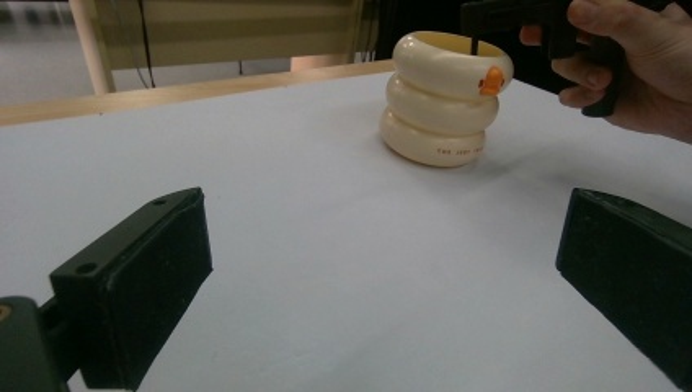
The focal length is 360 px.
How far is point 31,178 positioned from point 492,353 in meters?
0.309

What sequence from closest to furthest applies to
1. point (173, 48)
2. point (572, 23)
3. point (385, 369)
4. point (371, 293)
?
point (385, 369) → point (371, 293) → point (572, 23) → point (173, 48)

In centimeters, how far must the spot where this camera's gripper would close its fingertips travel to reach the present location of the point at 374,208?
15.5

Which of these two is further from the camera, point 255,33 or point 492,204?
point 255,33

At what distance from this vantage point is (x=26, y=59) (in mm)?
2161

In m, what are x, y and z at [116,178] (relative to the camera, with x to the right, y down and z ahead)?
(-0.164, -0.013, 0.252)

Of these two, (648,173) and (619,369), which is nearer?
(619,369)

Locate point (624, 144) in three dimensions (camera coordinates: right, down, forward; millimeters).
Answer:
(343, -64, 434)

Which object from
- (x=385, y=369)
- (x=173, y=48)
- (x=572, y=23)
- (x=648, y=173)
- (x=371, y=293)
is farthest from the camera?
(x=173, y=48)

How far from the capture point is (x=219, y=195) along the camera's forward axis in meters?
0.253

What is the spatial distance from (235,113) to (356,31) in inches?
69.06

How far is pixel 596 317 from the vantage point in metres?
0.209

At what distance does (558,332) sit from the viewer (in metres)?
0.197

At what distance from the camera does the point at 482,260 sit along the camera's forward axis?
0.236m

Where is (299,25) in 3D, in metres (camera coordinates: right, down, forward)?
(-0.229, -0.836, 1.726)

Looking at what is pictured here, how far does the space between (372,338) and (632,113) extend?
11.68 inches

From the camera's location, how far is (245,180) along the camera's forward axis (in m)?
0.272

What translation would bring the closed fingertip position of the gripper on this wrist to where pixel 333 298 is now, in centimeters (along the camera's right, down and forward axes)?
(-1.7, 5.4, 8.4)

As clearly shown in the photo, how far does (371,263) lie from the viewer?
0.220 metres

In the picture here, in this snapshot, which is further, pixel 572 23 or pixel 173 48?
pixel 173 48

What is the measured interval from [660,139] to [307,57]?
176.0 centimetres

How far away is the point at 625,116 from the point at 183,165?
37.3cm

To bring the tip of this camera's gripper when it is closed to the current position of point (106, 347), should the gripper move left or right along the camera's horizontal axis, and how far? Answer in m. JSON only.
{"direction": "left", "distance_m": 0.050}

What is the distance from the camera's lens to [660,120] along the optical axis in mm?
288

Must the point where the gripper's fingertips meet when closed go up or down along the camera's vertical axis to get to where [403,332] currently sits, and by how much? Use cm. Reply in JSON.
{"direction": "down", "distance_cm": 6.9}

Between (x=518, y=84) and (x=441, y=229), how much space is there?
441 millimetres

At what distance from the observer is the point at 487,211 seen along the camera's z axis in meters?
0.282
